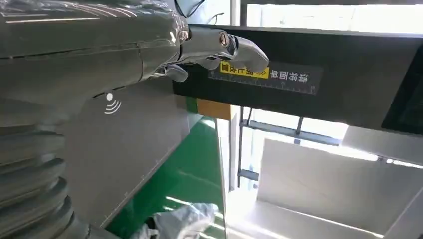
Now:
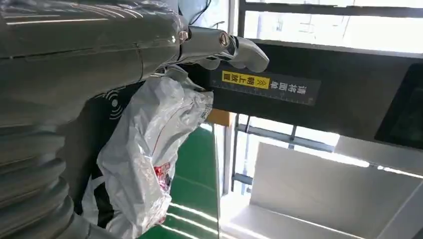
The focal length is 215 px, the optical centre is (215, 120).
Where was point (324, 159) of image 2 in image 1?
[331, 154]
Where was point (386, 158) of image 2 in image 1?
[395, 149]
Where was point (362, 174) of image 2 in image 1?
[370, 168]
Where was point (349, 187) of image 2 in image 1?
[357, 182]
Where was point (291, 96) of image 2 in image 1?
[292, 85]
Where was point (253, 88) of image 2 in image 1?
[253, 78]
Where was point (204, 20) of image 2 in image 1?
[202, 12]
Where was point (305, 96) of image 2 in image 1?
[306, 84]
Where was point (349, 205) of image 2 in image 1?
[358, 199]
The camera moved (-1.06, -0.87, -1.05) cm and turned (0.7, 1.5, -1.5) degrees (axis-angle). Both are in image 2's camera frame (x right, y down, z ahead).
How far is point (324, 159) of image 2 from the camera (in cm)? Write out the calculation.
Same point in image 1: (331, 154)
Lens distortion: small
With the camera's turn undone = (331, 154) rotated by (-0.7, -1.5, 1.5) degrees = (323, 159)
Disparity in x = 323 - 324 = -1 px, too small to triangulate
Depth by eye ~ 231.7 cm
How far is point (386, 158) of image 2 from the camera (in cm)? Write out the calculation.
Same point in image 1: (395, 149)
Lens distortion: small
With the camera's turn undone = (395, 149) rotated by (-0.7, -1.5, 1.5) degrees = (385, 156)
Disparity in y = 156 - 158 = -2 px, too small to triangulate
Depth by eye ~ 204.2 cm
